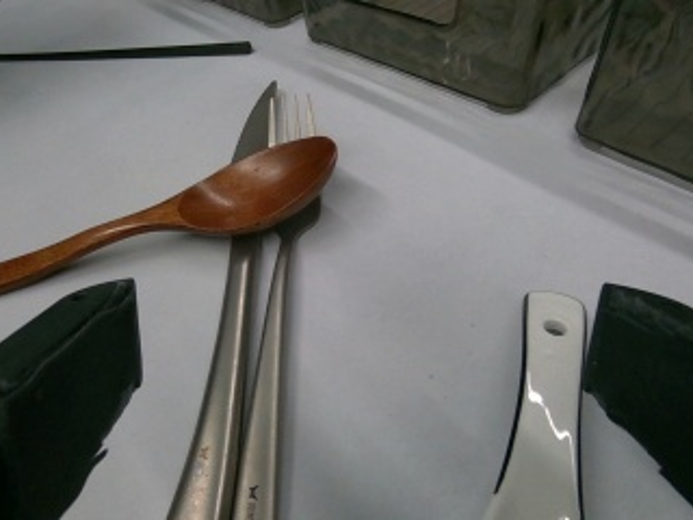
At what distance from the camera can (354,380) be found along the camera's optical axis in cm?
14.3

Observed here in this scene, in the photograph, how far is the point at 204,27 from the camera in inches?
12.90

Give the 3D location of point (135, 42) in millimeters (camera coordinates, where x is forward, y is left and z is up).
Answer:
(326, 151, 156)

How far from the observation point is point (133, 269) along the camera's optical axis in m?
0.18

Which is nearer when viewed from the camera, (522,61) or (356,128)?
(522,61)

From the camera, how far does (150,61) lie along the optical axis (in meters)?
0.30

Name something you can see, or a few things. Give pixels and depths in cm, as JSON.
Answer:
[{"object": "half-cropped white spoon", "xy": [538, 432], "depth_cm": 11.5}]

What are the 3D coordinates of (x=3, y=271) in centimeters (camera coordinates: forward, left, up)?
(17.9, 13.8, -0.5)

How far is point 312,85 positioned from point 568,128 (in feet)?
0.42

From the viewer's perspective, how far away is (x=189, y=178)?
21.6cm

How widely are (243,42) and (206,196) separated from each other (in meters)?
0.16

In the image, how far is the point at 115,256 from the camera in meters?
0.19

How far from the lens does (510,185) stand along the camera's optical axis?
7.44 inches

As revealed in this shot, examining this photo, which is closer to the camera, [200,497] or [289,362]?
[200,497]

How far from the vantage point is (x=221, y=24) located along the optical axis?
32.5 cm

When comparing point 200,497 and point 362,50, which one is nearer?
point 200,497

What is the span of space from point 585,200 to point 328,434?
126 millimetres

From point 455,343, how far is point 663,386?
76 millimetres
